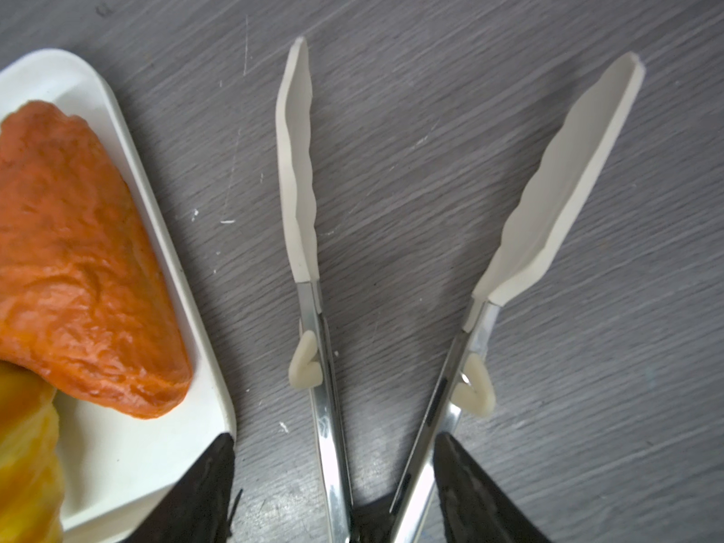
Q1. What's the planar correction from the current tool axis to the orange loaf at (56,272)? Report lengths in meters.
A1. left by 0.103 m, up by 0.037 m

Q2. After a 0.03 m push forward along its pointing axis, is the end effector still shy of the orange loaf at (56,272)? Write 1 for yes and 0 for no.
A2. 1

